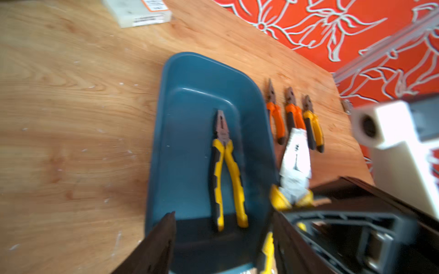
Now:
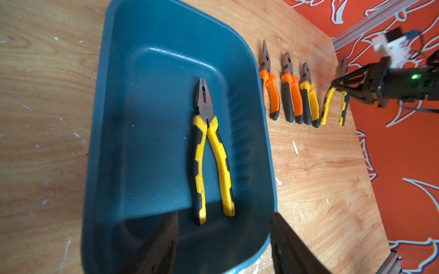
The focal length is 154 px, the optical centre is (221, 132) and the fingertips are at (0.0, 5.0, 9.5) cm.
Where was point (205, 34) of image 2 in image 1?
[224, 78]
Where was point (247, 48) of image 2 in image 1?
[256, 87]
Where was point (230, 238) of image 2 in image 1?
[244, 245]
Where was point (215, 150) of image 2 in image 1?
[231, 168]
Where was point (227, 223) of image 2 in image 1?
[242, 233]
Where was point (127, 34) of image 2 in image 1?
[170, 80]
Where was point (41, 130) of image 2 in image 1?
[107, 147]
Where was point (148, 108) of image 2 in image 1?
[179, 132]
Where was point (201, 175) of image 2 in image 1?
[219, 187]
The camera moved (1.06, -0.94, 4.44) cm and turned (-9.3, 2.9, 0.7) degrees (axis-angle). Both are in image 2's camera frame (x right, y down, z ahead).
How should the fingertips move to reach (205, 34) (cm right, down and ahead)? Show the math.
Same point in image 1: (224, 78)
Lens distortion: small, but non-square pixels can throw off triangulation
Depth by eye ≈ 19.6 cm
Right of the camera ≈ -2.0 cm
Down from the camera ≈ -11.8 cm
Offset = (right, down, depth) − fingertips = (-2.0, -11.8, 19.6) − (0.0, 5.0, 9.5) = (-2.0, -16.8, 10.1) cm
Would the fingertips close on that exact spot? no
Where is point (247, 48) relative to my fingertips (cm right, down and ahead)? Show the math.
Same point in image 1: (256, 87)
Lens distortion: small, but non-square pixels can throw off triangulation
Depth by eye ≈ 20.5 cm
Right of the camera ≈ 3.5 cm
Down from the camera ≈ -10.5 cm
Offset = (right, down, depth) − fingertips = (3.5, -10.5, 20.5) − (0.0, 5.0, 9.5) = (3.5, -15.5, 11.0) cm
Would the fingertips close on that exact spot? no
